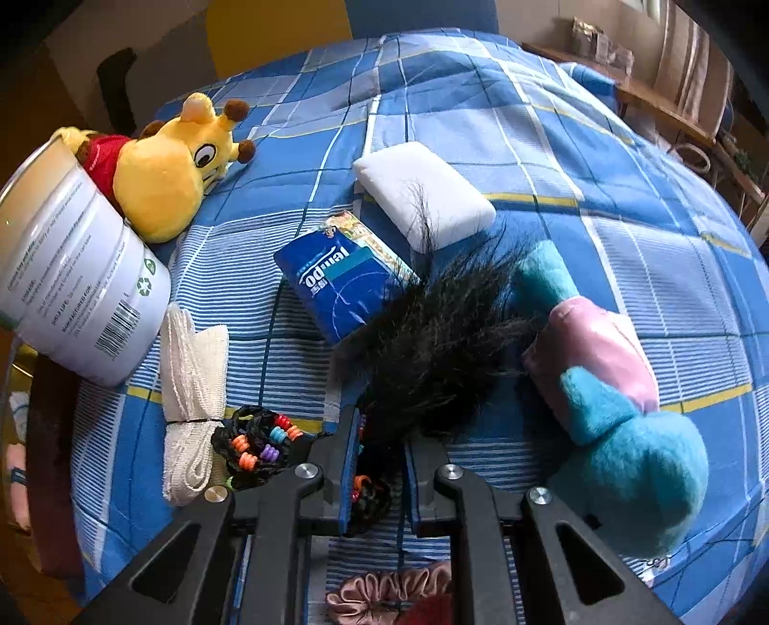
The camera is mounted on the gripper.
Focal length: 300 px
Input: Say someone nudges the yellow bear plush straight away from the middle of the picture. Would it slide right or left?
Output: Left
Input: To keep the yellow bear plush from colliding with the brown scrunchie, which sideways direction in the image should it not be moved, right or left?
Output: Right
